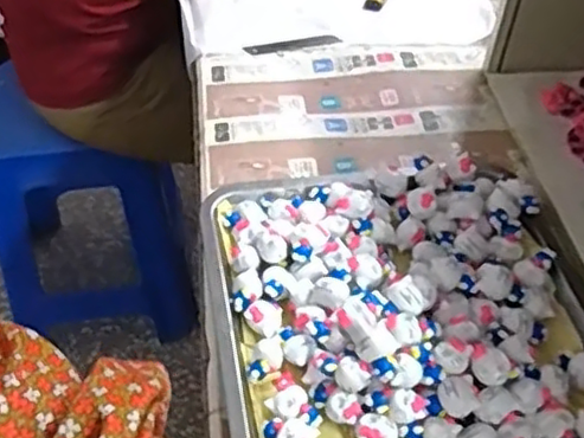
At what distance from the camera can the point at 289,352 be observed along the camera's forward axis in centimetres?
51.5

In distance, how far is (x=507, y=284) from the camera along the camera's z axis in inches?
21.95

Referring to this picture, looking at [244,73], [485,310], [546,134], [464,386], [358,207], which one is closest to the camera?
[464,386]

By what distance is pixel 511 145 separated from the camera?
709mm

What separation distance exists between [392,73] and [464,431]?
1.358 ft

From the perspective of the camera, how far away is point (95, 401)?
30.1 cm

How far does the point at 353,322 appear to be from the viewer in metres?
0.50

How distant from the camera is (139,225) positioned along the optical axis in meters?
1.35

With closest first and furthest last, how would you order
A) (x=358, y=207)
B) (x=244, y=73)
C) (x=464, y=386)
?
(x=464, y=386) → (x=358, y=207) → (x=244, y=73)

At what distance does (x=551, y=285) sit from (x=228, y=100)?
0.35m

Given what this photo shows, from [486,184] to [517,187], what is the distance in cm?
2.4

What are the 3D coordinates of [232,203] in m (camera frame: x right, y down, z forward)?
(-0.050, -0.013, 0.622)

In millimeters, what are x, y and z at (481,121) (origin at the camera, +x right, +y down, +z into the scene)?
(169, -88, 739)

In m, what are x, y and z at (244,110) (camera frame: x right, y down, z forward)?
(-0.048, -0.104, 0.742)

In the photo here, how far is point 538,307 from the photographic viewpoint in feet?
1.82

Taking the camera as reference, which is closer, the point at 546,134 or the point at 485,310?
the point at 485,310

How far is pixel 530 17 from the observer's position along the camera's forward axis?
0.73m

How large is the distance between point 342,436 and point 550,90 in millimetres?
414

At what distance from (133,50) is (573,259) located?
27.18 inches

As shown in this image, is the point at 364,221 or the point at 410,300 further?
the point at 364,221

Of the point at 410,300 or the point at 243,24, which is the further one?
the point at 243,24

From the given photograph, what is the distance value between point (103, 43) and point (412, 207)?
2.026 feet

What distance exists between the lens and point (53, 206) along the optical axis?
5.404 ft
